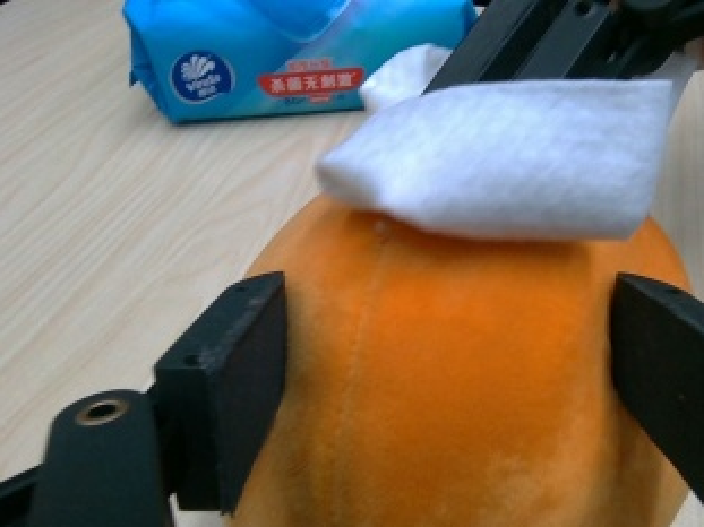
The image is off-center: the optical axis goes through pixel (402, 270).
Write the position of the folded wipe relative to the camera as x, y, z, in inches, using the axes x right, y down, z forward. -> (0.6, -0.7, 3.0)
